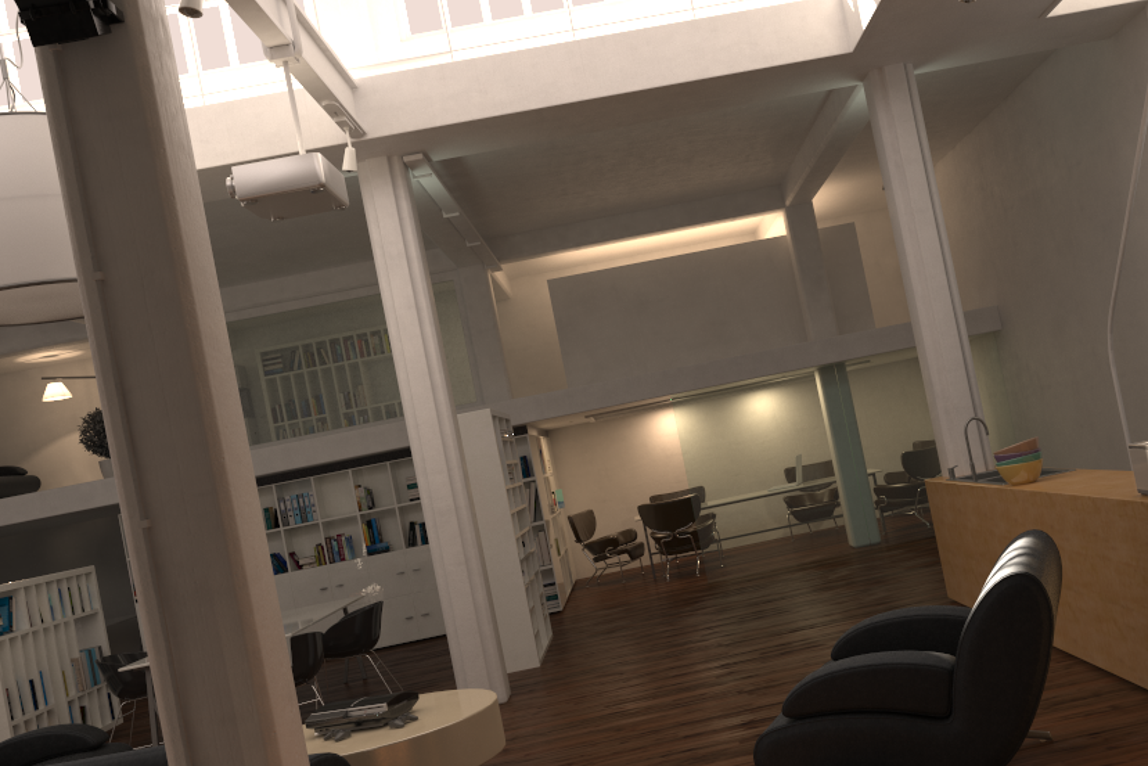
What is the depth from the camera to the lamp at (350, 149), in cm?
984.4
